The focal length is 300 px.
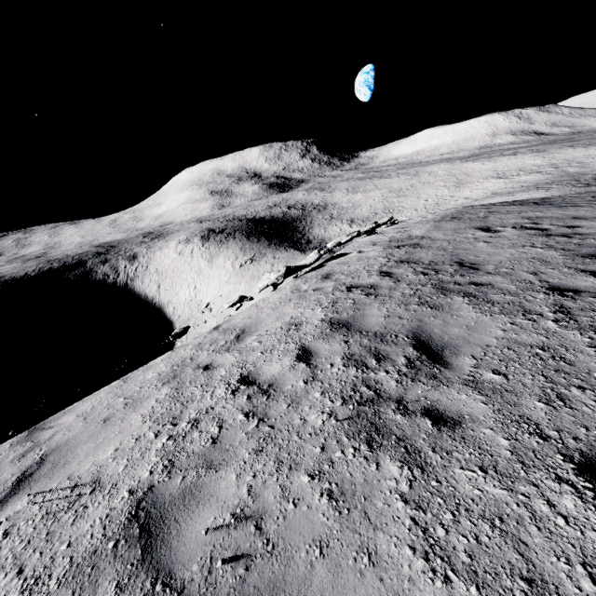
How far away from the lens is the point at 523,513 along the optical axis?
229 centimetres

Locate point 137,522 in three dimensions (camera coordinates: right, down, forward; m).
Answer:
(-1.53, 2.15, 2.85)

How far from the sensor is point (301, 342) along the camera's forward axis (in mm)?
5523

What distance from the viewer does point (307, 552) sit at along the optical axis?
7.66 feet

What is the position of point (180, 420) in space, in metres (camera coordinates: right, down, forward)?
(-1.69, 1.76, 4.28)

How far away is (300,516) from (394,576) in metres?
0.83

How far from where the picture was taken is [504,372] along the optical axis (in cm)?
373

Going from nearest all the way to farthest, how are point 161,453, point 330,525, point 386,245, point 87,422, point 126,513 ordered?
1. point 330,525
2. point 126,513
3. point 161,453
4. point 87,422
5. point 386,245

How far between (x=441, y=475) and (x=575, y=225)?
987cm

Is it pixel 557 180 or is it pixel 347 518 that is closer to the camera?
pixel 347 518

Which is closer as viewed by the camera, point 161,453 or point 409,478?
point 409,478

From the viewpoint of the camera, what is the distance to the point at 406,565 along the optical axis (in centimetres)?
214

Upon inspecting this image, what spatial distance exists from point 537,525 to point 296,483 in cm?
192

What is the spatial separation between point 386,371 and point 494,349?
5.10 feet

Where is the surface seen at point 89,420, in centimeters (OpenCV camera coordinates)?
(-347, 204, 497)

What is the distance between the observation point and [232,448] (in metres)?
3.47

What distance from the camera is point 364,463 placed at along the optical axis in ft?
9.70

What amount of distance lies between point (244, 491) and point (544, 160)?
3750 inches

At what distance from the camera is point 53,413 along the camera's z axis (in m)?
43.5

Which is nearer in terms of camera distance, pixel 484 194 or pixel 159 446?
pixel 159 446

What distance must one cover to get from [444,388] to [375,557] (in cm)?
208

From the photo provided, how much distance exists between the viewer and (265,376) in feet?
15.4

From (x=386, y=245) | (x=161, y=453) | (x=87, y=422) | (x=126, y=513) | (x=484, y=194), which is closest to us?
(x=126, y=513)
